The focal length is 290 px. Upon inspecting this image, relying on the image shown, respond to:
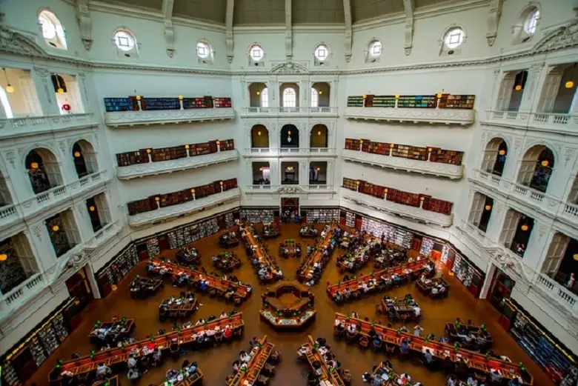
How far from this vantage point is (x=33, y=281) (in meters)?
13.6

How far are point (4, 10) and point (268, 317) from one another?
18632 mm

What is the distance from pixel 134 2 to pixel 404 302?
81.6ft

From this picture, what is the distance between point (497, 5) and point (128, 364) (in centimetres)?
2631

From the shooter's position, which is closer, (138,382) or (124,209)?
(138,382)

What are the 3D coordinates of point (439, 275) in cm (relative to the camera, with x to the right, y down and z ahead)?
(1043, 569, 2036)

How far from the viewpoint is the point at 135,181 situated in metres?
20.9

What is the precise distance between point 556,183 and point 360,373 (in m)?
12.4

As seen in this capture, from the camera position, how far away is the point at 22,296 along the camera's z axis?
1289 cm

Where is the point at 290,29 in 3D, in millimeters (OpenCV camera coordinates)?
(144, -12772, 22953)

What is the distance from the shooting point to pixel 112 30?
1850cm

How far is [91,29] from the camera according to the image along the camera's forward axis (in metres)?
17.4

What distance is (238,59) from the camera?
23922 millimetres

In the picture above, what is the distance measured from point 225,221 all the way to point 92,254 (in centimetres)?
1104

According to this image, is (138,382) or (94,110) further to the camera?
(94,110)

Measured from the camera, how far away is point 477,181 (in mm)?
18203

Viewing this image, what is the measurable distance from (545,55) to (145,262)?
1060 inches

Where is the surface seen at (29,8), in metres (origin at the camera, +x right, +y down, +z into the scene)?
(-12.09, -8.59, 13.70)

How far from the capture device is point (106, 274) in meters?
18.6

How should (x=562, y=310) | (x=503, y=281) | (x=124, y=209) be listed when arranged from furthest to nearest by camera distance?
(x=124, y=209) → (x=503, y=281) → (x=562, y=310)

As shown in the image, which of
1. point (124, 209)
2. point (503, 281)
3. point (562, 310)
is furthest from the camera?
point (124, 209)

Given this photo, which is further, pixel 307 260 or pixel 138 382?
pixel 307 260

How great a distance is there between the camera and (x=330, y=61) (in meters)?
24.1
